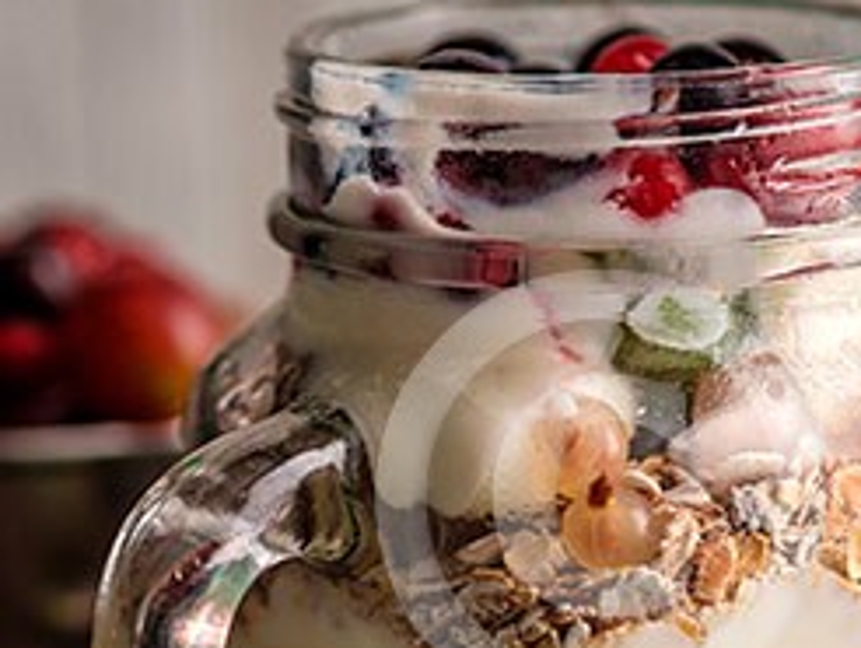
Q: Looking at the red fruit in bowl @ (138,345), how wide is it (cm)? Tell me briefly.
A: Width-wise, the red fruit in bowl @ (138,345) comes in at 1.6 cm.
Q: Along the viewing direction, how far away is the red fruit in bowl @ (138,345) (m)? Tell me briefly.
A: The red fruit in bowl @ (138,345) appears at a camera distance of 0.544 m.
